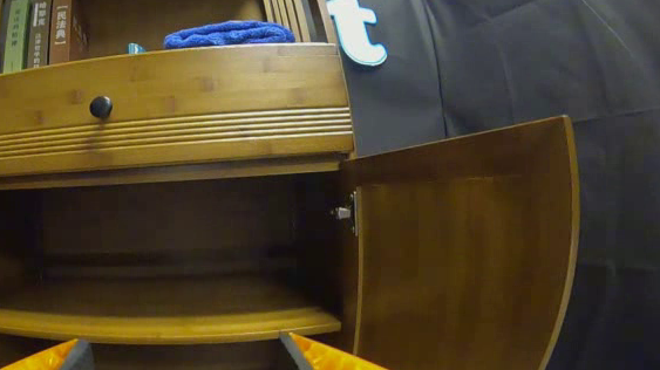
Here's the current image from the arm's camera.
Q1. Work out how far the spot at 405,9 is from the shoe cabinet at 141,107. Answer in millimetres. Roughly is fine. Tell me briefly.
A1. Going straight from the spot at 405,9 to the shoe cabinet at 141,107 covers 1274 millimetres.

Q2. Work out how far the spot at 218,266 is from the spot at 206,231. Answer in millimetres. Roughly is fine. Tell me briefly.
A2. Going straight from the spot at 218,266 to the spot at 206,231 covers 101 millimetres.

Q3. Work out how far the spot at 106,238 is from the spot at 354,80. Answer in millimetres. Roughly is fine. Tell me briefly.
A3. Going straight from the spot at 106,238 to the spot at 354,80 covers 894 millimetres.

